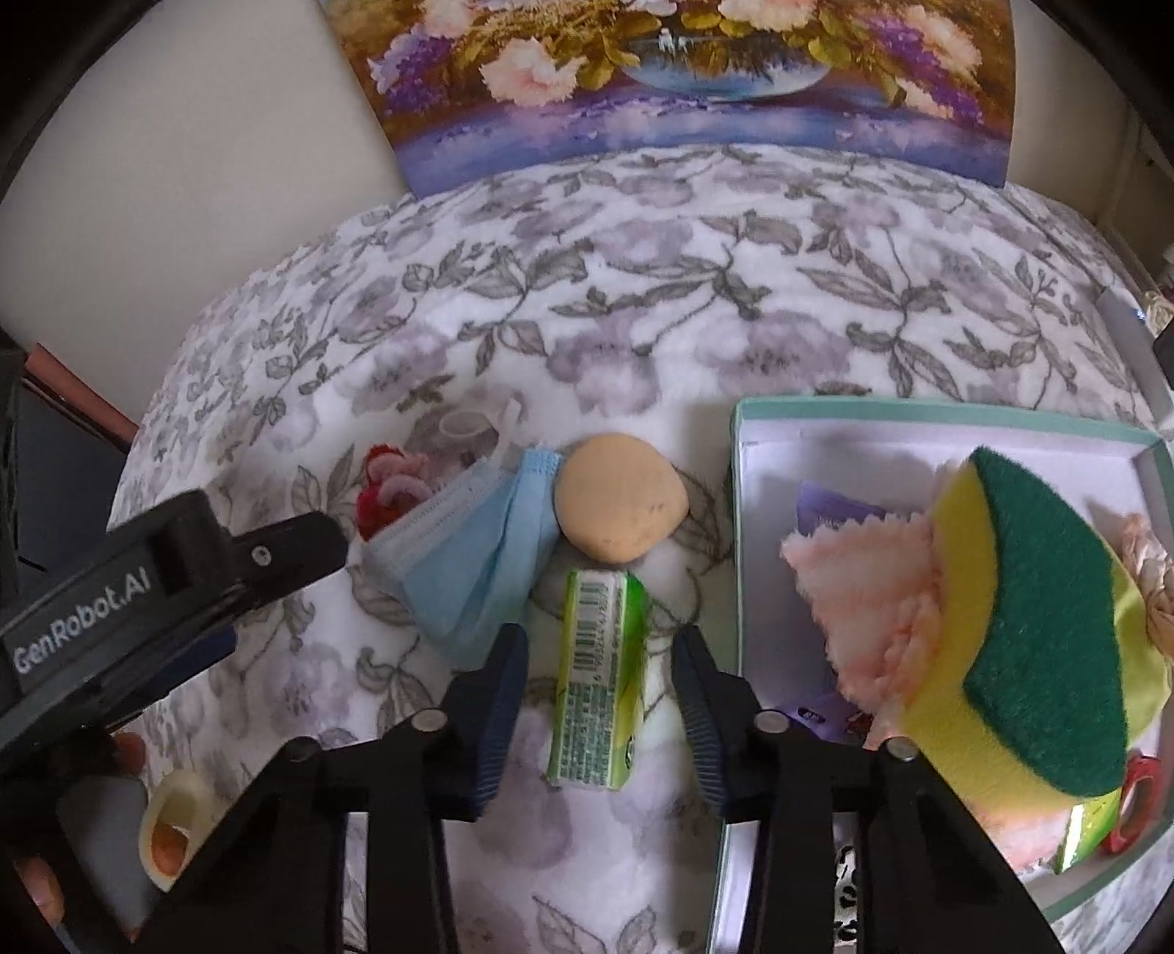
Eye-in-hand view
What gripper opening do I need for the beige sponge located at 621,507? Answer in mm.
50 millimetres

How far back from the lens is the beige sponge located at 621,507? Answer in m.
0.167 metres

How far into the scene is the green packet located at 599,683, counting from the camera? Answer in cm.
11.8 centimetres

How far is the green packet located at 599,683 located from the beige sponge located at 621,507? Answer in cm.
7.0 centimetres

